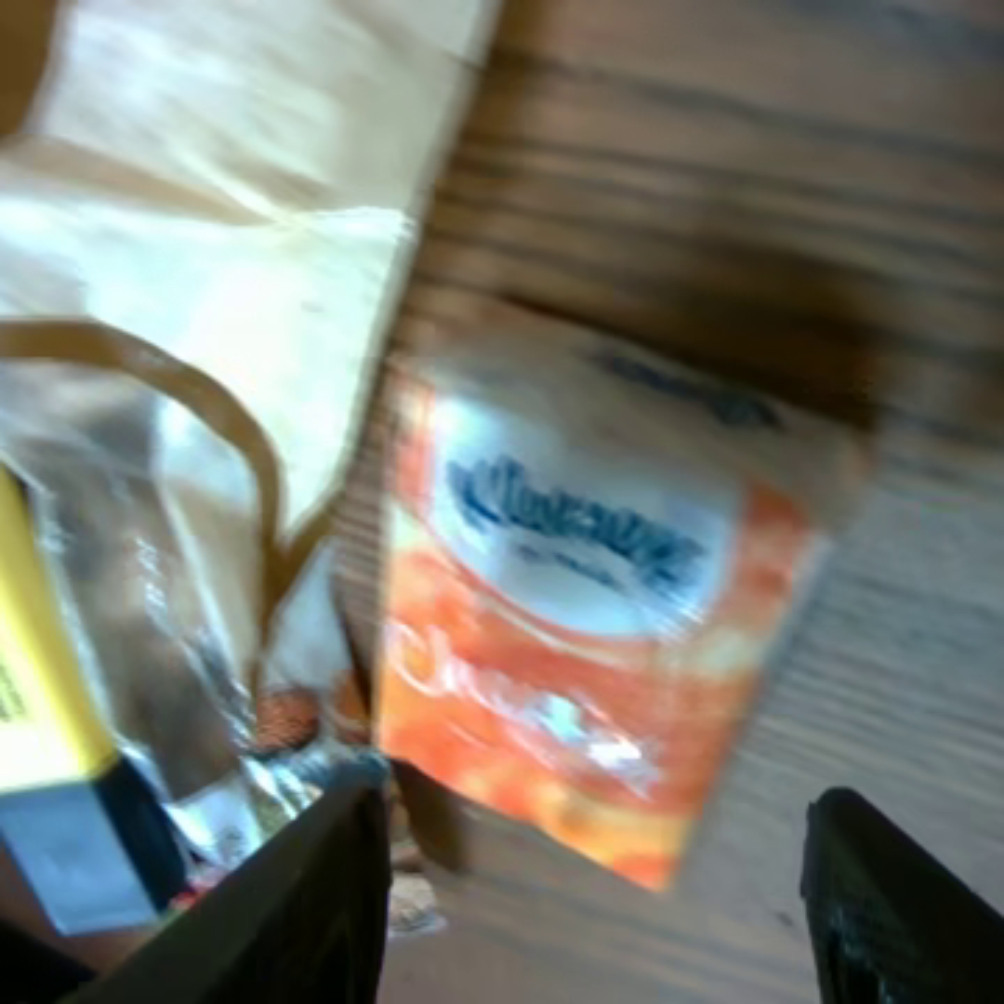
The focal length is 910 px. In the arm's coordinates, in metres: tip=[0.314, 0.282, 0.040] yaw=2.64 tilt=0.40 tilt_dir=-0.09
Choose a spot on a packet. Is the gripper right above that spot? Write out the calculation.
Packet: at (623, 497)
Spot straight below the gripper: (662, 701)
Offset right in the picture: about -0.006 m
Offset up in the picture: about 0.028 m
Picture right, in the arm's axes = (cos(yaw), sin(yaw)) = (cos(2.64), sin(2.64)) = (-0.877, 0.481)
Picture up, in the arm's axes = (-sin(yaw), cos(yaw)) = (-0.481, -0.877)
Move = offset right * picture right + offset up * picture up = -0.006 * (-0.877, 0.481) + 0.028 * (-0.481, -0.877) = (-0.008, -0.027) m
Target = tip + move = (0.314, 0.282) + (-0.008, -0.027) = (0.306, 0.255) m
Distance to move = sqrt((-0.008)^2 + (-0.027)^2) = 0.028 m
Lined up (within 0.02 m)? 0.028 >= 0.02, so no
